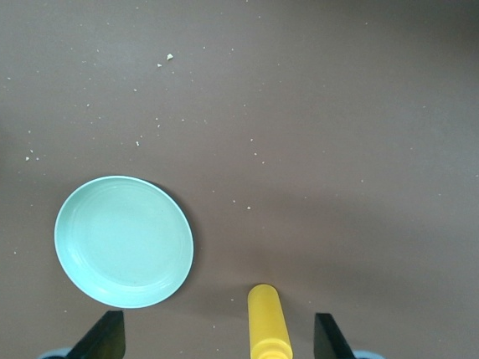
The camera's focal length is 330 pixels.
<question>Is the gap between the fingertips and the mint-green plate at 123,240 smaller than 70 cm? (yes/no)</question>
<answer>yes</answer>
<question>What lateral offset separates the yellow squeeze bottle at 270,347 from the gripper's fingertips? Round it.</question>
<answer>4 cm right</answer>
<question>From the fingertips, how far forward (along the gripper axis) is the yellow squeeze bottle at 270,347? Round it.</question>
<answer>~18 cm</answer>
